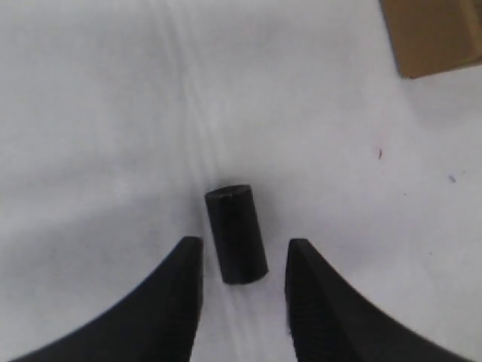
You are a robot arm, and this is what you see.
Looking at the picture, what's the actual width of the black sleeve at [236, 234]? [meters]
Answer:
0.017 m.
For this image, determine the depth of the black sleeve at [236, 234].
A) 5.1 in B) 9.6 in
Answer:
A
